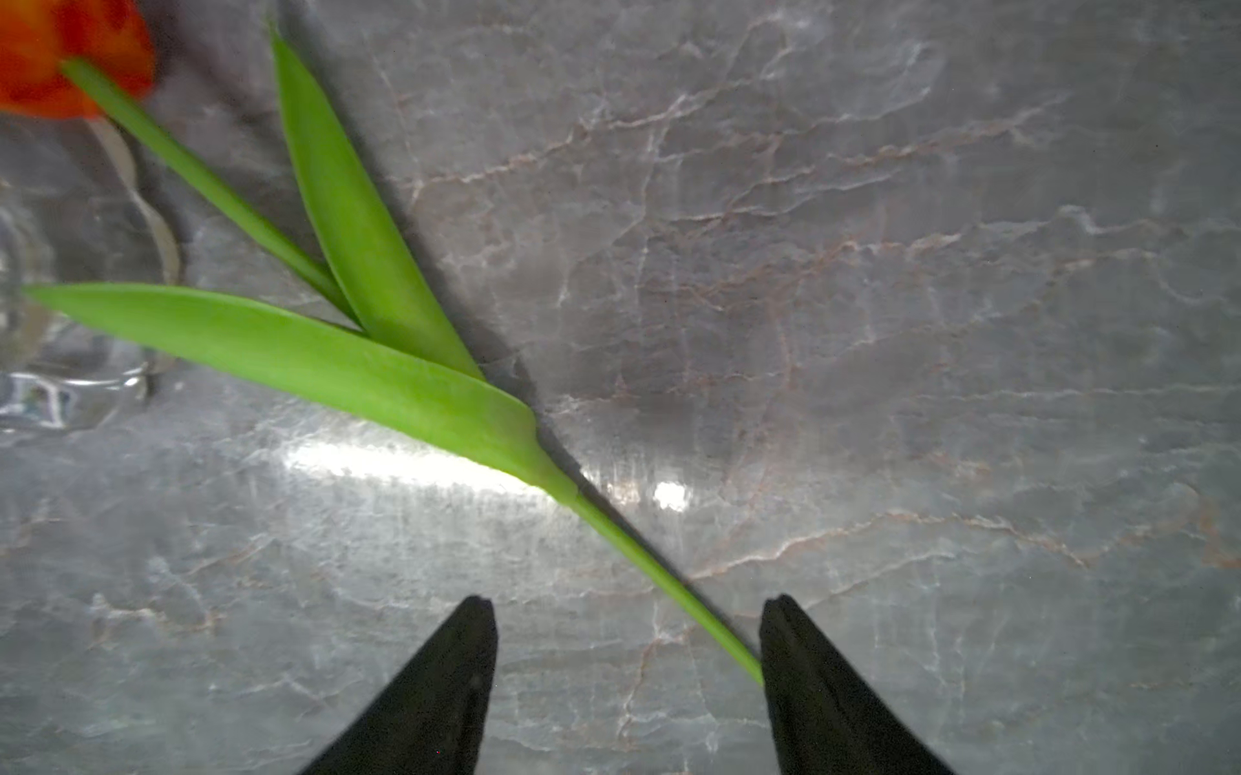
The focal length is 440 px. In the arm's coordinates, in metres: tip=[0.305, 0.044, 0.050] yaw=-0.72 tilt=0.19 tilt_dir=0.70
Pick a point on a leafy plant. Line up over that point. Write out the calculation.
Leafy plant: at (398, 372)
Going straight down, the gripper lands at: (623, 528)
Error right in the image: about -0.051 m
Error up in the image: about 0.048 m
Image right, in the arm's axes = (cos(yaw), sin(yaw)) = (cos(-0.72), sin(-0.72)) = (0.752, -0.659)
Image up, in the arm's axes = (-sin(yaw), cos(yaw)) = (0.659, 0.752)
Move = error right * image right + error up * image up = -0.051 * (0.752, -0.659) + 0.048 * (0.659, 0.752) = (-0.007, 0.070) m
Target = tip + move = (0.305, 0.044) + (-0.007, 0.070) = (0.298, 0.114) m
Distance to move = sqrt((-0.007)^2 + 0.070^2) = 0.070 m
Already lined up (within 0.02 m)? 0.070 >= 0.02, so no
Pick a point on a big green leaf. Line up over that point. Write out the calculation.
Big green leaf: at (364, 246)
Going straight down, the gripper lands at: (623, 528)
Error right in the image: about -0.058 m
Error up in the image: about 0.074 m
Image right, in the arm's axes = (cos(yaw), sin(yaw)) = (cos(-0.72), sin(-0.72)) = (0.752, -0.659)
Image up, in the arm's axes = (-sin(yaw), cos(yaw)) = (0.659, 0.752)
Move = error right * image right + error up * image up = -0.058 * (0.752, -0.659) + 0.074 * (0.659, 0.752) = (0.005, 0.094) m
Target = tip + move = (0.305, 0.044) + (0.005, 0.094) = (0.310, 0.138) m
Distance to move = sqrt(0.005^2 + 0.094^2) = 0.094 m
Already lined up (within 0.02 m)? 0.094 >= 0.02, so no
